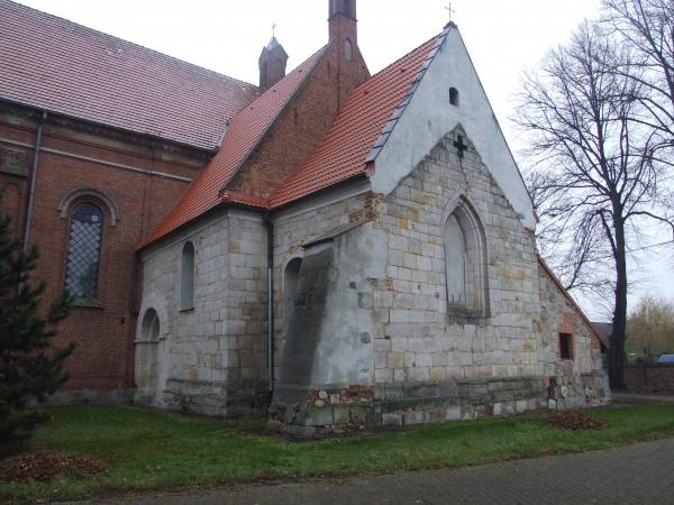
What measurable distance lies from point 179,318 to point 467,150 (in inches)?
341

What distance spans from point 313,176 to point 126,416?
23.5ft

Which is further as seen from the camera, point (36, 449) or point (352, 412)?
point (352, 412)

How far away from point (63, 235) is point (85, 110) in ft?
13.2

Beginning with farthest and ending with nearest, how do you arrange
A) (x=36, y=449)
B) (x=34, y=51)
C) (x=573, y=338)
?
(x=34, y=51) → (x=573, y=338) → (x=36, y=449)

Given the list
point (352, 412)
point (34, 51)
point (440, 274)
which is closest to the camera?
point (352, 412)

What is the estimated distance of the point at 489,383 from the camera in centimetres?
1279

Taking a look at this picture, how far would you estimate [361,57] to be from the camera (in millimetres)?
18781

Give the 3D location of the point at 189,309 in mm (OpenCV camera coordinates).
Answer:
(-3831, 1471, 14555)

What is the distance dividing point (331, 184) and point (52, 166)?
9616 millimetres

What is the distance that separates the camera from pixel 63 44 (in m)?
19.6

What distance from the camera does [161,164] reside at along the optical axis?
1838cm

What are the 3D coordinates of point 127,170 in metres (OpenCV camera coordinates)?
(-6.68, -2.63, 17.91)

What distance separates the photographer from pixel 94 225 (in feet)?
57.0

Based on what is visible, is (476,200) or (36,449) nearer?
(36,449)

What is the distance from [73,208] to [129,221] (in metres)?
1.65

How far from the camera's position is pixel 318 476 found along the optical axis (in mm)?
7012

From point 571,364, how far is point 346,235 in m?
8.36

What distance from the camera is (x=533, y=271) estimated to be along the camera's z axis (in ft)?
48.7

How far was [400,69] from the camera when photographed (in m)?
14.7

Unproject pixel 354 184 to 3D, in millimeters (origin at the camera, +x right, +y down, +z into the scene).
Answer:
(364, -1419, 11719)

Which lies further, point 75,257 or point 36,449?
point 75,257

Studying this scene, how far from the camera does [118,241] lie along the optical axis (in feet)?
57.3
